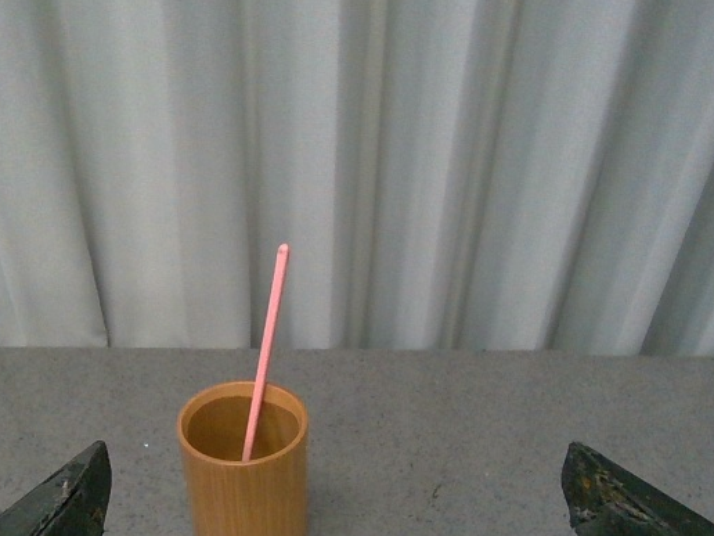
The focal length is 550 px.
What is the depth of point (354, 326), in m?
0.684
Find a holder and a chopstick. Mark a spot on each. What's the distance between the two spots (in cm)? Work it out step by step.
Holder: pixel (242, 488), depth: about 32.2 cm
Chopstick: pixel (263, 352), depth: about 36.9 cm
Gap across the image: about 7.8 cm
Depth gap = 36.9 - 32.2 = 4.7 cm
Straight-line distance = sqrt(gap across the image^2 + depth gap^2) = sqrt(7.8^2 + 4.7^2) = 9.1 cm
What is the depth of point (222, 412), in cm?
38.3
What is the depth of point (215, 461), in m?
0.315
